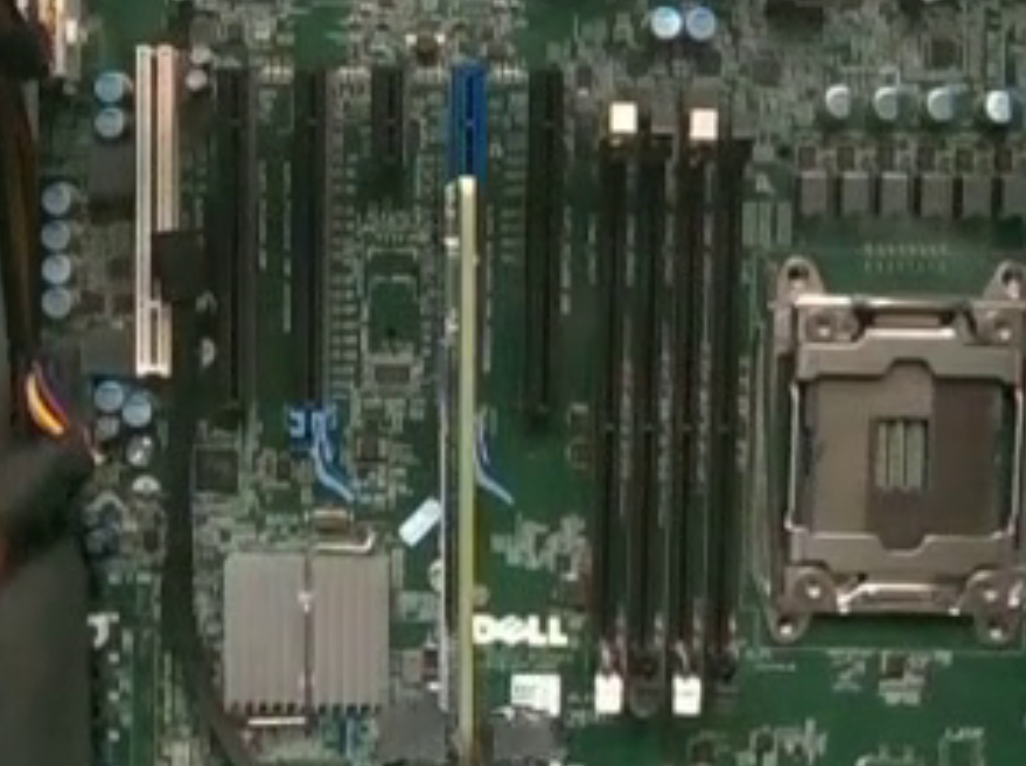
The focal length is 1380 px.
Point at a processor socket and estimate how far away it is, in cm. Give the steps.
Location: (908, 396)
Edges: (905, 612), (910, 297)
Size in the image = sqrt((910 - 905)^2 + (612 - 297)^2) = 315 px
True size: about 8.4 cm
Depth = focal length * true size / size in the image = 1380 * 8.4 / 315 = 36.8 cm
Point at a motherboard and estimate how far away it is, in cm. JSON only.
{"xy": [674, 323], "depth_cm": 36.9}
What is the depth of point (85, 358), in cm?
37.6
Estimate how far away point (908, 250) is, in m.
0.367
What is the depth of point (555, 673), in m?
0.378
